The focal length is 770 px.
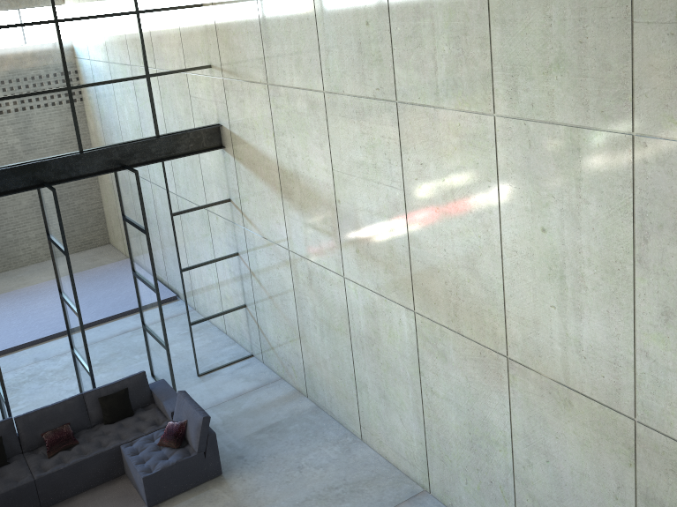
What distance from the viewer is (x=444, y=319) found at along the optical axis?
7.94 m

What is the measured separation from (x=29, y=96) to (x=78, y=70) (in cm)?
70

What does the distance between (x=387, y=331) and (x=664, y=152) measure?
4455 millimetres

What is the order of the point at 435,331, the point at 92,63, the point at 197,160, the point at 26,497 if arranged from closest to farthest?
the point at 435,331, the point at 26,497, the point at 92,63, the point at 197,160

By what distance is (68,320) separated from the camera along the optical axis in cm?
1155

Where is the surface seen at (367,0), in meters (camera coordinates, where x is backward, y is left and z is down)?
(-7.52, -0.29, -2.53)

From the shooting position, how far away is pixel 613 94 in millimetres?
5357

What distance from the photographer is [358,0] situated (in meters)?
7.65

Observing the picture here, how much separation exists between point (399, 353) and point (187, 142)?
15.4ft

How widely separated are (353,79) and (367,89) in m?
0.27

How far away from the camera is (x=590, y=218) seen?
588 centimetres

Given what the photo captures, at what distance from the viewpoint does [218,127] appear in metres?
11.6

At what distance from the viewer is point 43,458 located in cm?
1004

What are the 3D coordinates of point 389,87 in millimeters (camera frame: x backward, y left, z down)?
(-7621, -512, -1659)

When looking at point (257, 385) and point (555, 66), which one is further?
point (257, 385)

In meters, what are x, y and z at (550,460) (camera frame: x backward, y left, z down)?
(-7.14, -1.91, 1.86)

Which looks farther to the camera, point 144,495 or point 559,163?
point 144,495

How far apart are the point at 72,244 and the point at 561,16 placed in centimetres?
1556

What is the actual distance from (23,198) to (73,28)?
8.79 m

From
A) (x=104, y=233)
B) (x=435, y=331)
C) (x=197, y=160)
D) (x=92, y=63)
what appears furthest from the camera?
(x=104, y=233)

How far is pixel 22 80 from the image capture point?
9972mm

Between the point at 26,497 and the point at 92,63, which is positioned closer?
the point at 26,497

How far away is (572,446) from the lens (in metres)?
6.82
